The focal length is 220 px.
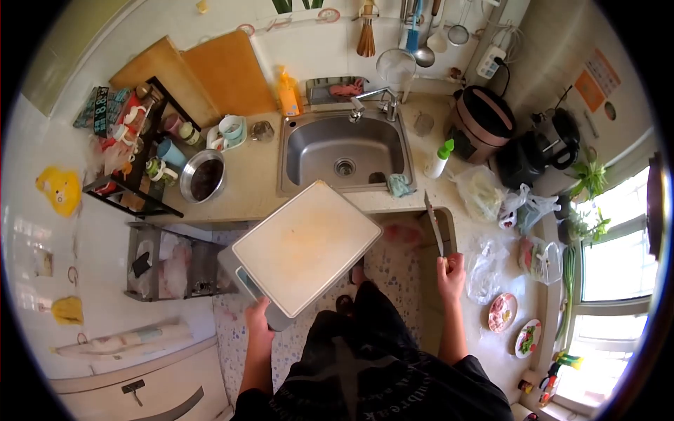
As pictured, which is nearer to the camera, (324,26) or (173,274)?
(324,26)

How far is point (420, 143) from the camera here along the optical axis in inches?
34.10

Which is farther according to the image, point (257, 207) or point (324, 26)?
point (257, 207)

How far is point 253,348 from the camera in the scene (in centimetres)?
42.1

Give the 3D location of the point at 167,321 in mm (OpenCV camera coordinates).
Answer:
(-888, 632, 801)

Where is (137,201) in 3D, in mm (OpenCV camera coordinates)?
(-1016, -22, 802)

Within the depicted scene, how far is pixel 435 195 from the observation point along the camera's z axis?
80.4 cm

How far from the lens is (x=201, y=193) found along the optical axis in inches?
33.44

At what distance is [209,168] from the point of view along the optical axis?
899 mm

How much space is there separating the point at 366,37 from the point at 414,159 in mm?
524

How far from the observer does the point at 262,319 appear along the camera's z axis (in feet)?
1.516

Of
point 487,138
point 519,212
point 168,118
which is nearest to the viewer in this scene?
point 487,138

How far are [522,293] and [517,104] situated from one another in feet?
2.771

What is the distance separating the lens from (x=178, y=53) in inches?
20.94

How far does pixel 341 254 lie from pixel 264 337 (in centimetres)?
31.0

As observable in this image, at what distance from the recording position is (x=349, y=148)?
1.075m

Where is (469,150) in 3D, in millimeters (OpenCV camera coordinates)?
(565, -228, 735)

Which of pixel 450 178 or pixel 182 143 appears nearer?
pixel 450 178

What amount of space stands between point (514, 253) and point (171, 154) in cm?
162.6

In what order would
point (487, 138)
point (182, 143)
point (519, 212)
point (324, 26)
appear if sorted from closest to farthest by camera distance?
point (324, 26) < point (487, 138) < point (519, 212) < point (182, 143)

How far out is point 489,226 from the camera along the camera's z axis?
75.1cm

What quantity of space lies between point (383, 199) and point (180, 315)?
1294mm

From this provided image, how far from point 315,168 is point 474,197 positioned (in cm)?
76.8
